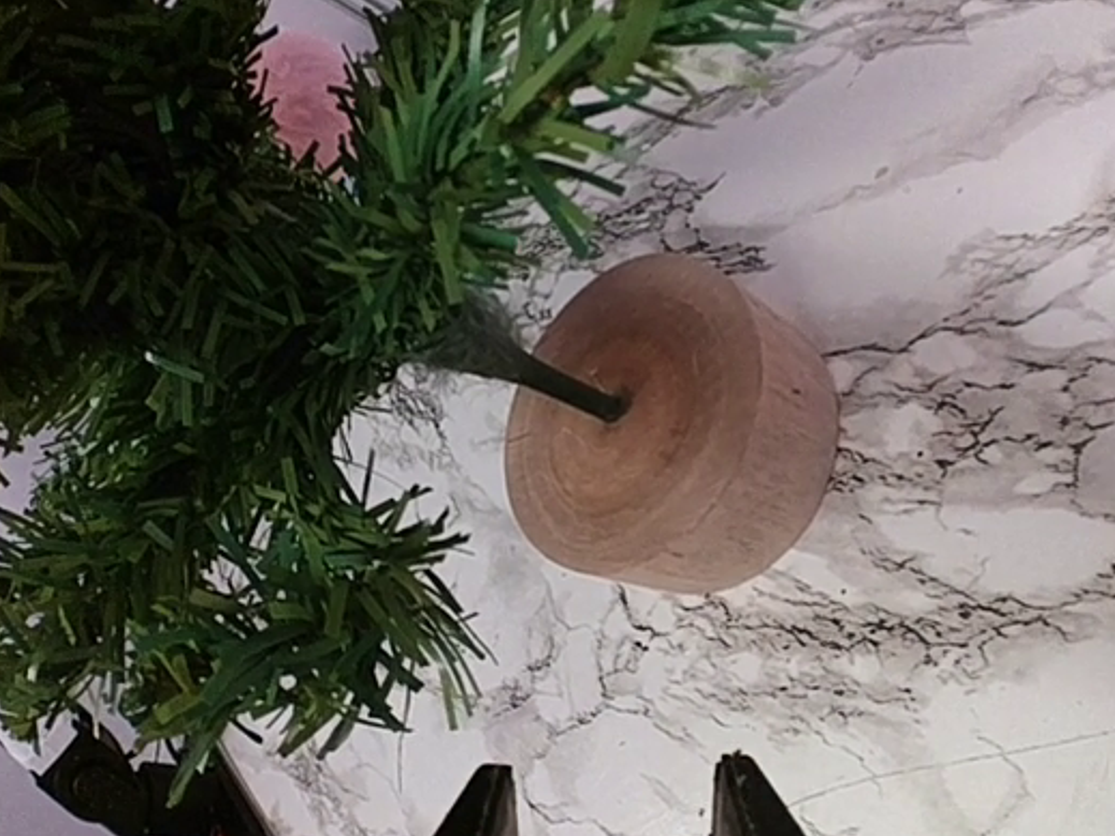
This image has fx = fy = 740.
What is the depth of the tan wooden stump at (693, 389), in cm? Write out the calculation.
Actual size ≈ 9.4 cm
Endpoints: (612, 577), (738, 287)
Size in pixels = √((738 - 612)² + (577 - 287)²) = 316 px
Depth = focal length · actual size / size in pixels = 740 · 9.4 / 316 = 22.0 cm
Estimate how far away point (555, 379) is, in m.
0.217
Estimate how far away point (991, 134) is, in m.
0.219
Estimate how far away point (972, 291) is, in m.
0.212
